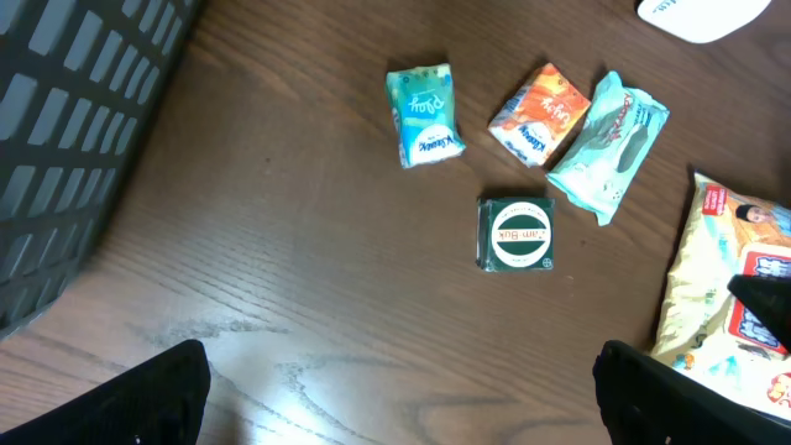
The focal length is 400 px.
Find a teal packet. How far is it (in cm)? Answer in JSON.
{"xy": [595, 172], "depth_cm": 34.0}
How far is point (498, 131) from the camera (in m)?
0.34
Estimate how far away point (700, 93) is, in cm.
39.6
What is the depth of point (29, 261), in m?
0.21
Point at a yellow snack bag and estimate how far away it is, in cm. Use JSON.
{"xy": [718, 346], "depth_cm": 37.1}
